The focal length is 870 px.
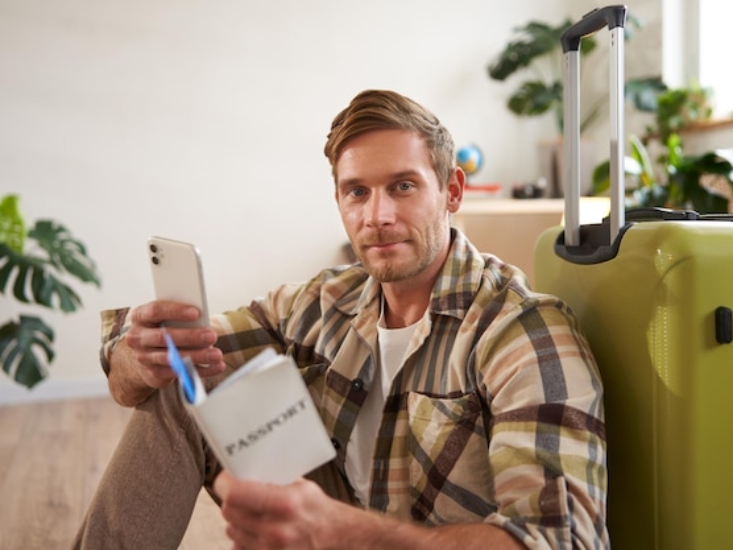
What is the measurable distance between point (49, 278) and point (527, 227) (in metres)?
1.78

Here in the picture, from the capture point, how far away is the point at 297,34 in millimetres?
3994

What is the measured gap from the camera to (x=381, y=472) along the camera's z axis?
4.20 feet

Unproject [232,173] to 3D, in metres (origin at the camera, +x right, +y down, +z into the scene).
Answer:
(-0.61, -0.46, 3.95)

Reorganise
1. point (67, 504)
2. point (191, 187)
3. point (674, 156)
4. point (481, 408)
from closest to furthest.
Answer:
point (481, 408), point (67, 504), point (674, 156), point (191, 187)

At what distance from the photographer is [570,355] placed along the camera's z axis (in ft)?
3.61

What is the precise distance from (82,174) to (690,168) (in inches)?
97.5

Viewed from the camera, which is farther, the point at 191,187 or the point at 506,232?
the point at 191,187

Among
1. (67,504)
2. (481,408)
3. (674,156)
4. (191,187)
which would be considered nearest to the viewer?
(481,408)

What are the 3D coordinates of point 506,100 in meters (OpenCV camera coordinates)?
(0.69, -0.86, 4.26)

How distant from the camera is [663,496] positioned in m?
1.09

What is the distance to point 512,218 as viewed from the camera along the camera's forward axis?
3.32 metres

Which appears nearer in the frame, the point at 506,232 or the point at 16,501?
the point at 16,501

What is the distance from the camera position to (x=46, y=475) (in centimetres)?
264

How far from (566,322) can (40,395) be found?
312cm

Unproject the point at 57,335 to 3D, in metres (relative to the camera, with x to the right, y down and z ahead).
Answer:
(-1.34, 0.26, 3.79)

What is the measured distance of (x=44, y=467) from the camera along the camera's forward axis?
2724mm

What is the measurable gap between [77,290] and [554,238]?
111 inches

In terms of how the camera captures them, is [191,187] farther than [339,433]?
Yes

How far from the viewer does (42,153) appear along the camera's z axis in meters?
3.72

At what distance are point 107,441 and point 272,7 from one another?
6.82 ft

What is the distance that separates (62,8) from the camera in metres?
3.71

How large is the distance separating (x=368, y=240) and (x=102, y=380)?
2.79 m
